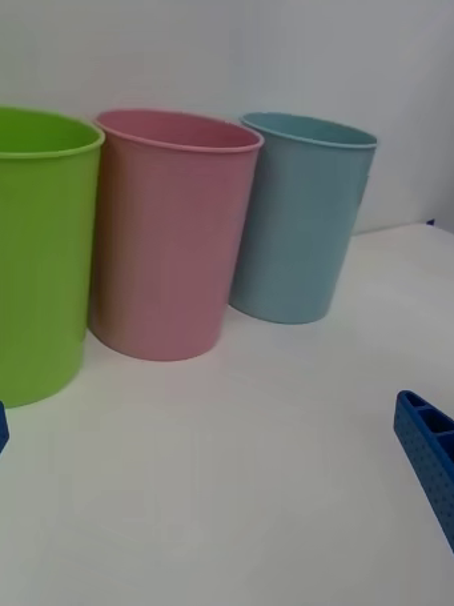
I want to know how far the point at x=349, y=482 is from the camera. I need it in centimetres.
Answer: 43.3 cm
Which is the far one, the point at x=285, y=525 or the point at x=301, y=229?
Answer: The point at x=301, y=229
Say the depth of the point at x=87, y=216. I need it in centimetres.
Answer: 41.7 cm
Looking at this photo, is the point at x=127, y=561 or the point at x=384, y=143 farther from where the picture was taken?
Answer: The point at x=384, y=143
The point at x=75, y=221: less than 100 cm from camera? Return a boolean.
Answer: True
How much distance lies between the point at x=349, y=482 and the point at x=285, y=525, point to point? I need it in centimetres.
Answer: 7.4 cm
